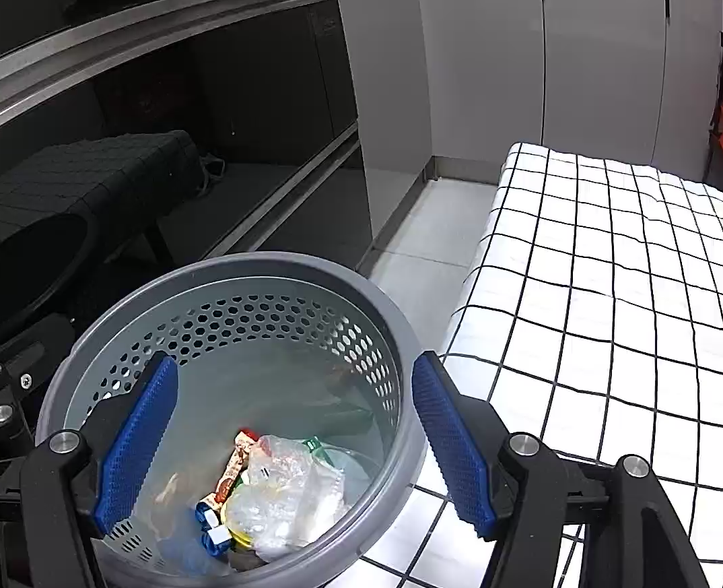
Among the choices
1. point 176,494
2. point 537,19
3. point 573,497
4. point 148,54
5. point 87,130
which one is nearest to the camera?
point 573,497

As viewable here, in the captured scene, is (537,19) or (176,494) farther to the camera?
(537,19)

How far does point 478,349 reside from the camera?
0.269 m

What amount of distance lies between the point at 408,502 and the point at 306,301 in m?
0.185

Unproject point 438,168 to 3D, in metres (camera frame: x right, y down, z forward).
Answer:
(0.257, -0.399, 1.281)

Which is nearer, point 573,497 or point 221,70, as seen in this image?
point 573,497

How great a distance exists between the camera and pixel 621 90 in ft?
2.804

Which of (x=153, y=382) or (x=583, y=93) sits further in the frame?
(x=583, y=93)

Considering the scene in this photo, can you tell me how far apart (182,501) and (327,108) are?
0.610 metres

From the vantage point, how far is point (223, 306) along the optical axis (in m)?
0.349

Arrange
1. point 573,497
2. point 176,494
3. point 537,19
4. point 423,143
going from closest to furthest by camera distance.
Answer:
point 573,497 → point 176,494 → point 537,19 → point 423,143

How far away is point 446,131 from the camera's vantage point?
1180 mm

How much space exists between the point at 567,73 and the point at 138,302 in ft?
3.702

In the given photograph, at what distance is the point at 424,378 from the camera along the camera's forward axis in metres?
0.113

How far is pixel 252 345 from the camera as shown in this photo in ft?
1.240

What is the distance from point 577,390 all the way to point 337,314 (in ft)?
0.610

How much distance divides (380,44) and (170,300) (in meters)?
0.728

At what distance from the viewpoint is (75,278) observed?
1.034ft

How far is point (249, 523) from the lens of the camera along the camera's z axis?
339 mm

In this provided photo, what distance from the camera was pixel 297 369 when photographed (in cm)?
39.0

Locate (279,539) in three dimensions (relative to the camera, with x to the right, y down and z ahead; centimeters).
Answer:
(-6.6, 22.6, 32.6)

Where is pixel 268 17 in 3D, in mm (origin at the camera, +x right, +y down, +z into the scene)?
(-110, -363, 445)

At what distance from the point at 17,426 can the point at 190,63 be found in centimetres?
41.0
